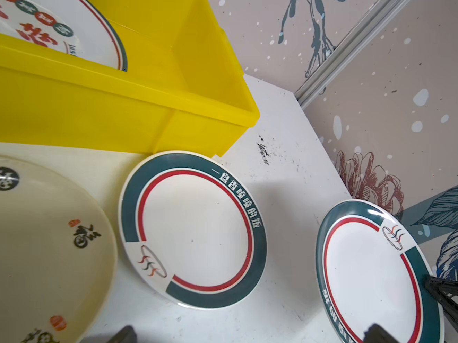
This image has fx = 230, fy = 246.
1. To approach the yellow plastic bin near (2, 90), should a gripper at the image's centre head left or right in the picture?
Left.
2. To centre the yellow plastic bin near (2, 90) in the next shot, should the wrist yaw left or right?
Left.
